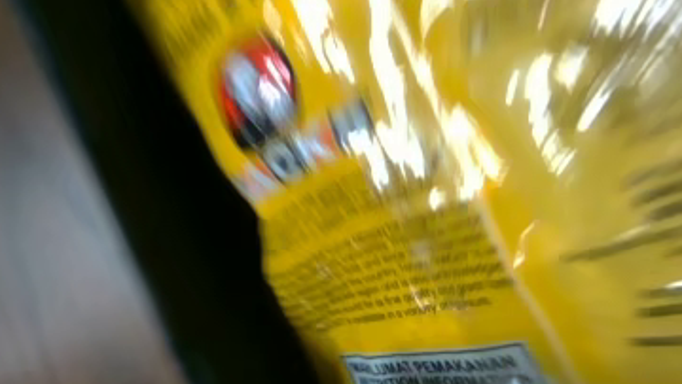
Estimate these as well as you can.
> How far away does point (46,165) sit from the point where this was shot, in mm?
215mm.
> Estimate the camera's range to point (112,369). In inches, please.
8.7in.
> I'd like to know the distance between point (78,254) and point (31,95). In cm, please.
6.0cm.
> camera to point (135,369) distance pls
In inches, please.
8.5in.
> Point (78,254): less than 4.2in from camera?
Nope.
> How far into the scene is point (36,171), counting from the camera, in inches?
8.5in.
